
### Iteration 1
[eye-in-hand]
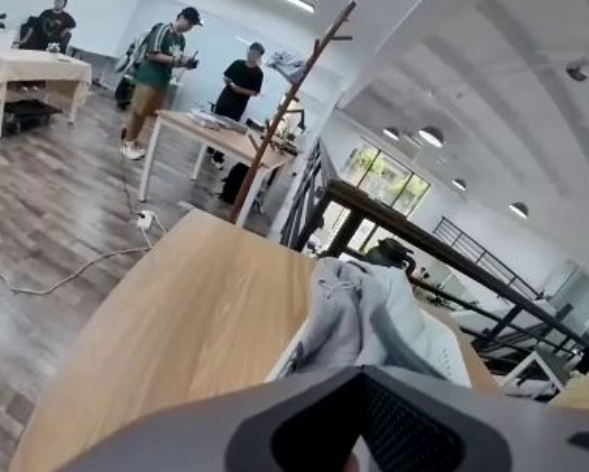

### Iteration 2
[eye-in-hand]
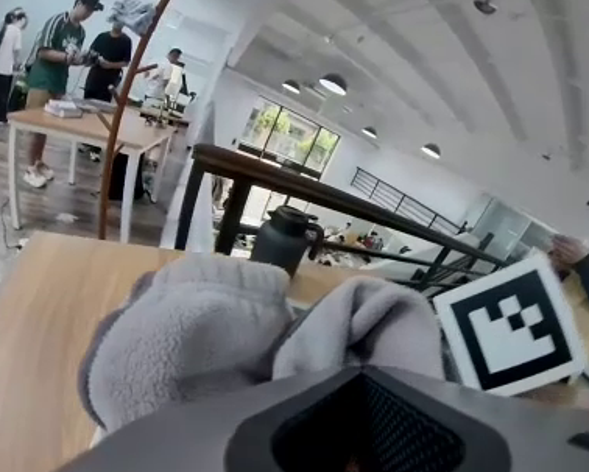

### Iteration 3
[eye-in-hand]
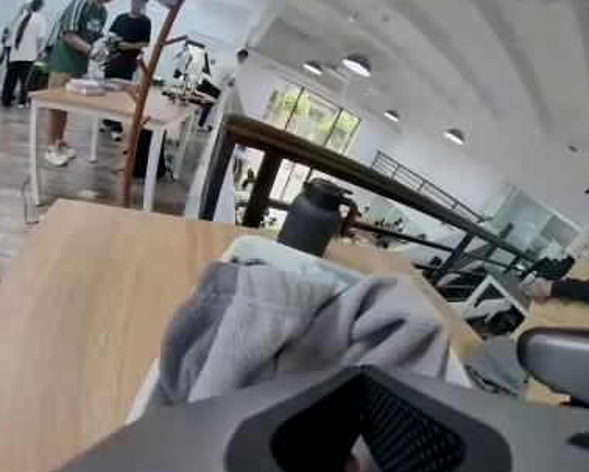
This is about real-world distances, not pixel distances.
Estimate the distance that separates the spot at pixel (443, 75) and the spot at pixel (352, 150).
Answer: About 346 centimetres
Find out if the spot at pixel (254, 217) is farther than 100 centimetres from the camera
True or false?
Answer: False
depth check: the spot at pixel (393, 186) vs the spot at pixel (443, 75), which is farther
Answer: The spot at pixel (443, 75)
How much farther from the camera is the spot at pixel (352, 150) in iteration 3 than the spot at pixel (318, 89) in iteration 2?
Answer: 127 centimetres
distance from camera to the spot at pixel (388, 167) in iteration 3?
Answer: About 672 centimetres
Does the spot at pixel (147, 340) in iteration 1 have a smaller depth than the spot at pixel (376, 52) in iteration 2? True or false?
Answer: True
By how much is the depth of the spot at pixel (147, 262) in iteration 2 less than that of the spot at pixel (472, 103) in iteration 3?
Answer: 351 centimetres
